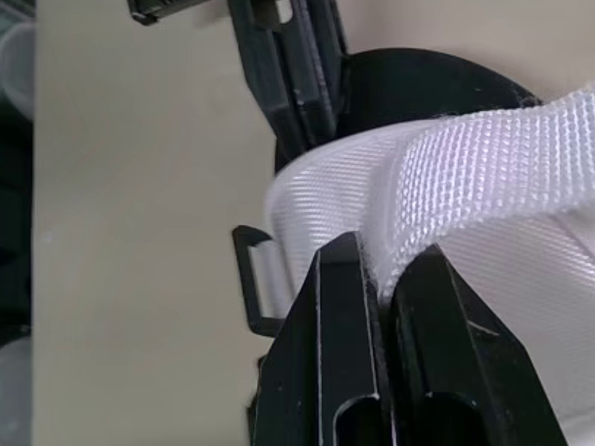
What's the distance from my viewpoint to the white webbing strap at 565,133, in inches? approx. 2.6in
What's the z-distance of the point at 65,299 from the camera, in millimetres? approx. 228mm
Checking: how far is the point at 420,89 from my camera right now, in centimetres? approx. 17.2cm
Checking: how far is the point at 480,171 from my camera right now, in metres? approx. 0.071m
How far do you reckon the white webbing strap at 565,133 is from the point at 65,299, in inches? approx. 8.2in
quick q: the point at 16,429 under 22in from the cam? yes
